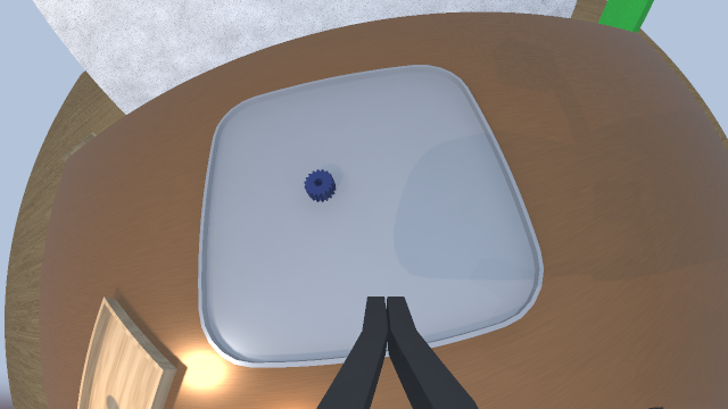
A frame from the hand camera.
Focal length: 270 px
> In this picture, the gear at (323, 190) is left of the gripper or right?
left
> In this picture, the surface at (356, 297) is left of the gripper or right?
left
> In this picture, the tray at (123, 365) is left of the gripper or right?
left
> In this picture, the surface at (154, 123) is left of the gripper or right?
left
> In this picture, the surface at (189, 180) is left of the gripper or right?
left
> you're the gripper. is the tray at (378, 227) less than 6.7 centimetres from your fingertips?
no
